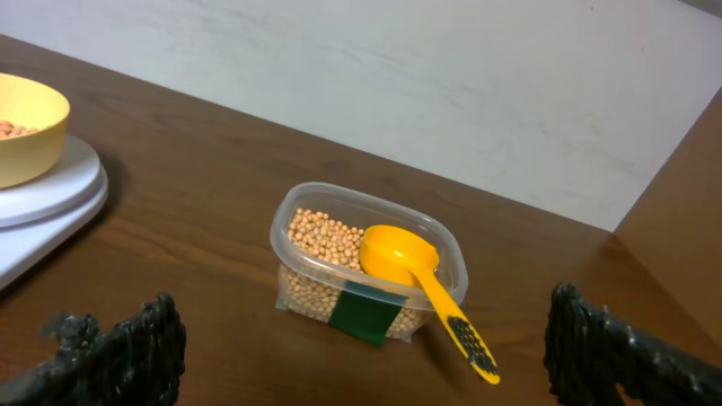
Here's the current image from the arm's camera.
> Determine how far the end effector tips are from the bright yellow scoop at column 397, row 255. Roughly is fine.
About 20 centimetres from the bright yellow scoop at column 397, row 255.
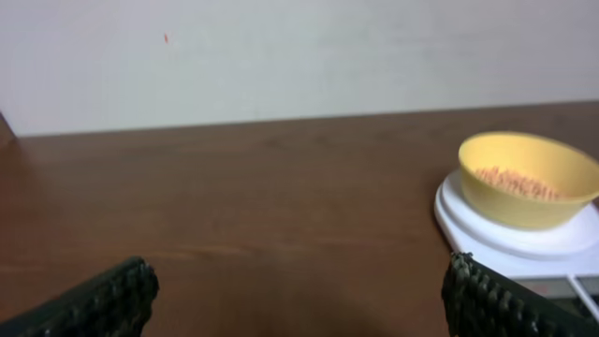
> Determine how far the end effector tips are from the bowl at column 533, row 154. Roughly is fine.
About 35 centimetres from the bowl at column 533, row 154.
